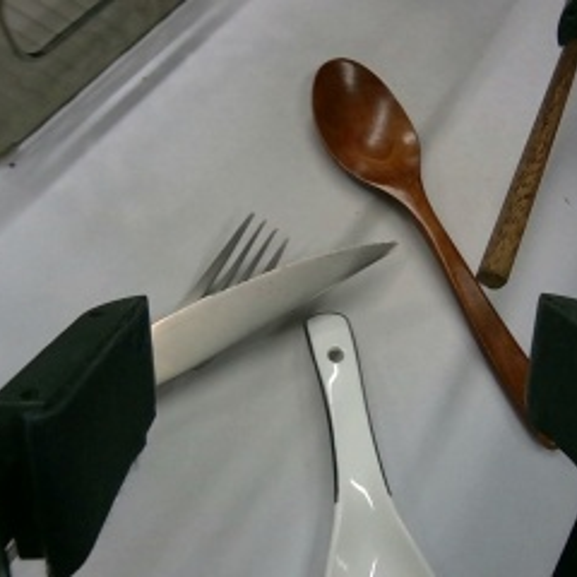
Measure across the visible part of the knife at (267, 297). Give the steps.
Real span ≈ 1.6 cm
Edges: (256, 277), (278, 317)
Span in the image = √((278 - 256)² + (317 - 277)²) = 46 px
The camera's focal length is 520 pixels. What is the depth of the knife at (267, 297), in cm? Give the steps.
Distance from the camera = focal length · real span / span in the image = 520 · 1.6 / 46 = 18.1 cm
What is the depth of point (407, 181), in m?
0.218
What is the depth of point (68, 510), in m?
0.069
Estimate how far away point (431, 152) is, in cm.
24.0
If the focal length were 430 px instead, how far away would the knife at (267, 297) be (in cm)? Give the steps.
Distance from the camera = focal length · real span / span in the image = 430 · 1.6 / 46 = 15.0 cm
